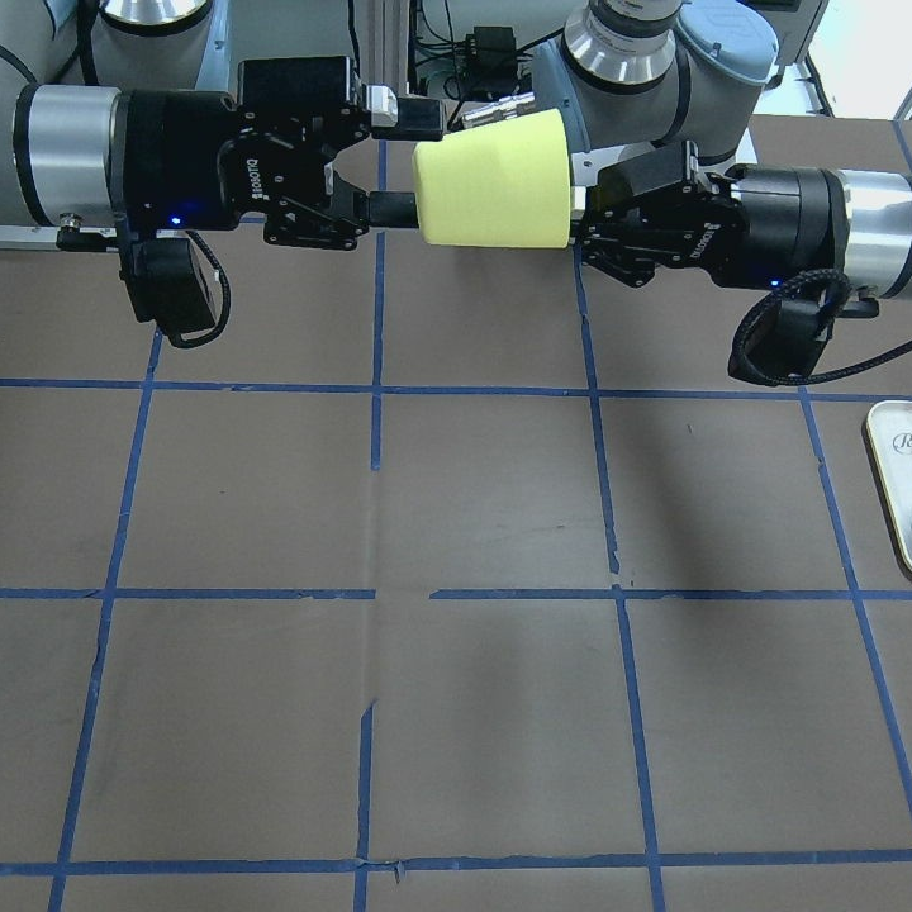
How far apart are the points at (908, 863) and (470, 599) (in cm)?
43.7
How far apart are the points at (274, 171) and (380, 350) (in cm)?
51.1
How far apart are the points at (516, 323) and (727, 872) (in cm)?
60.1
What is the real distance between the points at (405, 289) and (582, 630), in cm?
44.9
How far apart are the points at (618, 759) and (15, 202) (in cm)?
64.0
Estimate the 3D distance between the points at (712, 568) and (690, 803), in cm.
22.9
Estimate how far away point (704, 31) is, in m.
0.92
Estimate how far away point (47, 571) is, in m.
0.85
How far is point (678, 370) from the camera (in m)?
1.00
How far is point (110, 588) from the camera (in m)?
0.84
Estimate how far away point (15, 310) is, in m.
1.00
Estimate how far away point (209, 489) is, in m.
0.90
